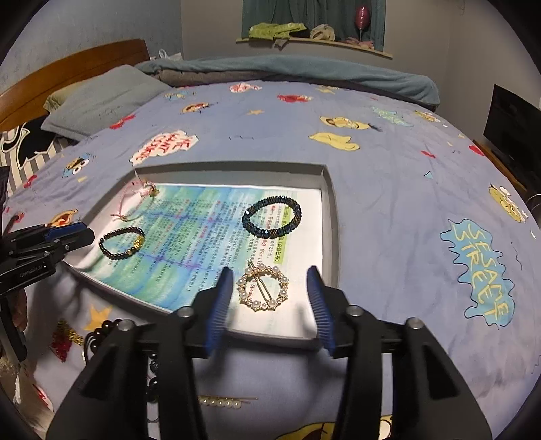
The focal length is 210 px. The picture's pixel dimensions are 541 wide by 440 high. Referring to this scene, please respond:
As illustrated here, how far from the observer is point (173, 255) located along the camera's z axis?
19.3 cm

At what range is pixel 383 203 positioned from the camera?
233 mm

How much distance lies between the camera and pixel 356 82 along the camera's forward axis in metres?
0.816

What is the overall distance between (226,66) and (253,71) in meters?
0.162

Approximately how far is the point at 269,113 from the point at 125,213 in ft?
1.430

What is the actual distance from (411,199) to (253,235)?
22.1 cm

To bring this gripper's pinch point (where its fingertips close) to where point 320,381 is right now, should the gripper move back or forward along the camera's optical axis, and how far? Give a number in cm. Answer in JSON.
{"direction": "back", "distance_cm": 2.4}

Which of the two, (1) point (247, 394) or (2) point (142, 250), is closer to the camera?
(1) point (247, 394)

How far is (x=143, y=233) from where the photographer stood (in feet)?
0.702

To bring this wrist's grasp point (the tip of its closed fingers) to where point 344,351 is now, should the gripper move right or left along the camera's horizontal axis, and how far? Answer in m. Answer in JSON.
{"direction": "right", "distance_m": 0.027}

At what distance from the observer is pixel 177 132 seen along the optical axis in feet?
1.471

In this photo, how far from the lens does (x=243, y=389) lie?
106mm

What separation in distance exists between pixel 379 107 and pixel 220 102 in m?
0.577

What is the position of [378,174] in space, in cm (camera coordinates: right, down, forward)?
(17.1, -7.2, 28.1)

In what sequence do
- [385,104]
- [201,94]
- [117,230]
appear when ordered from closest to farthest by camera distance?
[117,230], [385,104], [201,94]

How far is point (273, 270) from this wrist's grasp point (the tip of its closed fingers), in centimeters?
4.6

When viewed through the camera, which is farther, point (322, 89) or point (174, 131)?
point (322, 89)

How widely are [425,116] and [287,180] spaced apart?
825mm

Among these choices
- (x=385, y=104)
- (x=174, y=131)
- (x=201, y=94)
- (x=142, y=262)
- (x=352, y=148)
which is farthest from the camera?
(x=201, y=94)

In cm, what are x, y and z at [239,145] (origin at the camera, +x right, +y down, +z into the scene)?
(-5.2, -14.4, 36.8)

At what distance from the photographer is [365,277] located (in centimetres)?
16.5

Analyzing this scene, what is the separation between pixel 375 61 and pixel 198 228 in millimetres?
2378

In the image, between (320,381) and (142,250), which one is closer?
(320,381)

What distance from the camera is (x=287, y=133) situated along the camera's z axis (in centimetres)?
39.6

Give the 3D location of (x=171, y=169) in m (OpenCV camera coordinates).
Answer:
(-0.139, -0.076, 0.273)

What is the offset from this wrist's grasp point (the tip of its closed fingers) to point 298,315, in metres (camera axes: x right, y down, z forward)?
(0.022, 0.033, 0.013)

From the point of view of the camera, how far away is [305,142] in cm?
36.2
